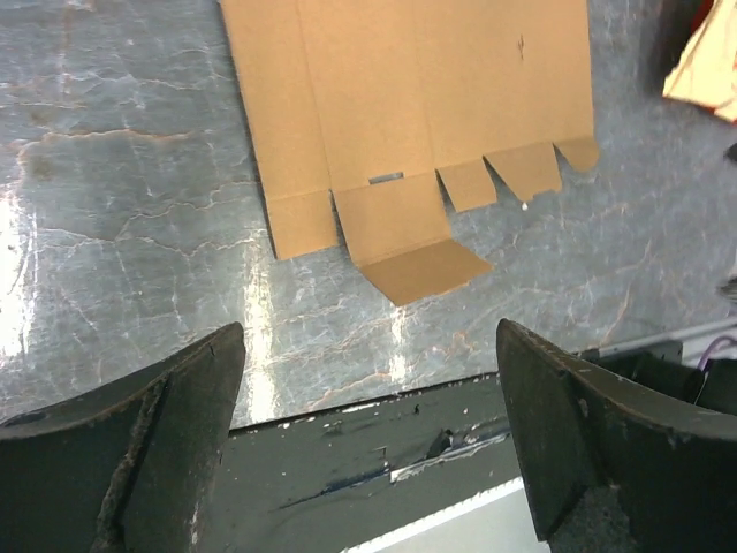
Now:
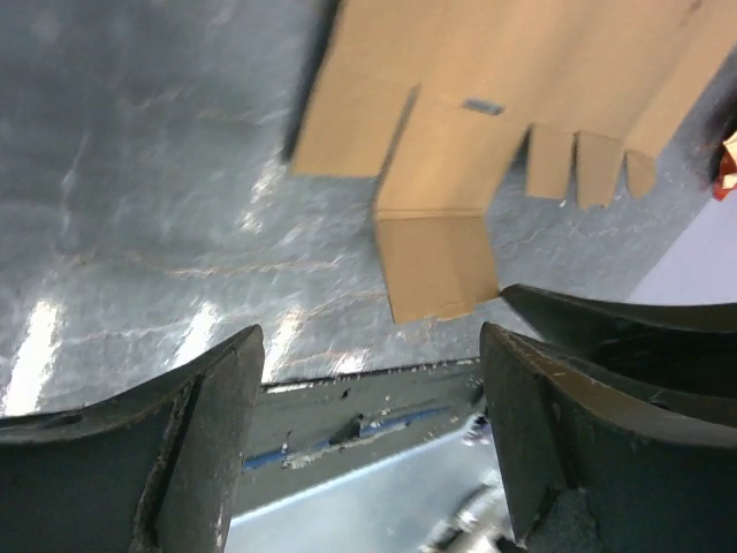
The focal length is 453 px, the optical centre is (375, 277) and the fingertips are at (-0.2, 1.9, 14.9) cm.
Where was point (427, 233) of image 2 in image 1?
[406, 265]
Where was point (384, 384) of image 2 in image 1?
[450, 397]
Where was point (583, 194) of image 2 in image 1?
[516, 191]
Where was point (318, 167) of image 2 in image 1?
[294, 251]
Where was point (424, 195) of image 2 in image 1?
[384, 242]
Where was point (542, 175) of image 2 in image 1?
[465, 195]
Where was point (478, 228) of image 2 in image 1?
[453, 249]
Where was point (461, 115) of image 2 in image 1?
[373, 189]
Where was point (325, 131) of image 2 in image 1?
[287, 231]
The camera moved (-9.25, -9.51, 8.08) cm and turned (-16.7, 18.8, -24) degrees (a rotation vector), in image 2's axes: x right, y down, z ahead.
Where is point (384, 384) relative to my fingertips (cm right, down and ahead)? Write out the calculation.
In image 1: (450, 397)
Lens distortion: small
Without the rotation = (450, 397) rotated by (16.7, -18.8, 24) degrees = (276, 254)
Parallax in y = 254 − 384 = -130 px
Pixels from centre = 254 − 277 = -23 px
Depth = (focal length × move down − pixels from centre × move ahead) / parallax = (453 × (-9.51) − (-23) × 8.08) / (-130) = (-4308.03 − (-185.84)) / (-130) = -4122.19 / (-130) = 31.7 cm
Right of the camera = (x − centre x) × depth / focal length = (384 − 375) × 31.7 / 453 = 0.6 cm
Down from the camera = (y − centre y) × depth / focal length = (384 − 277) × 31.7 / 453 = 7.5 cm
From the fingertips = (right, down, depth) − fingertips = (0.6, 7.5, 31.7) − (-0.2, 1.9, 14.9) = (0.8, 5.6, 16.8) cm
Between the fingers? no
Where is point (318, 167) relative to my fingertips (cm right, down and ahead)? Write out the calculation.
In image 1: (294, 251)
Lens distortion: small
Without the rotation = (294, 251) rotated by (16.7, -18.8, 24) degrees = (168, 30)
Parallax in x = 168 − 318 = -150 px
Pixels from centre = 168 − 375 = -207 px
Depth = (focal length × move right − pixels from centre × move ahead) / parallax = (453 × (-9.25) − (-207) × 8.08) / (-150) = (-4190.25 − (-1672.56)) / (-150) = -2517.69 / (-150) = 16.8 cm
Right of the camera = (x − centre x) × depth / focal length = (318 − 375) × 16.8 / 453 = -2.1 cm
Down from the camera = (y − centre y) × depth / focal length = (167 − 277) × 16.8 / 453 = -4.1 cm
From the fingertips = (right, down, depth) − fingertips = (-2.1, -4.1, 16.8) − (-0.2, 1.9, 14.9) = (-1.9, -6.0, 1.9) cm
Between the fingers? no
